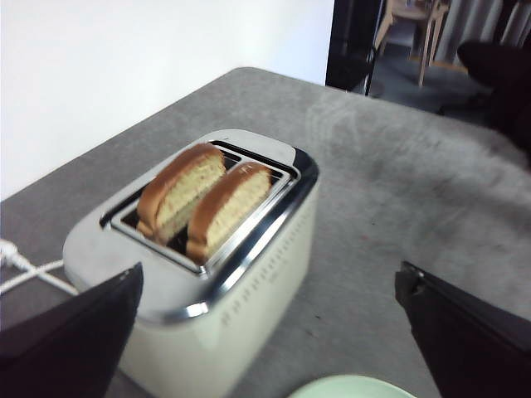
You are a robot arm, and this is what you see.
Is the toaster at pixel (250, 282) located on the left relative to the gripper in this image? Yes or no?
yes
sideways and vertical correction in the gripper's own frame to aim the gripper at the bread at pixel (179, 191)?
82 millimeters left, then 39 millimeters down
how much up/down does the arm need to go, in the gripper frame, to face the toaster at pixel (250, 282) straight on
107 millimeters down
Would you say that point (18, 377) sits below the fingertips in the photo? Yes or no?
yes
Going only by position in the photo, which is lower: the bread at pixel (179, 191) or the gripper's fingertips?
the gripper's fingertips
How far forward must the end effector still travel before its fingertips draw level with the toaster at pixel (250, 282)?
161 millimeters
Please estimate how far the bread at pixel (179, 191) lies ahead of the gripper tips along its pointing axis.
201 millimeters
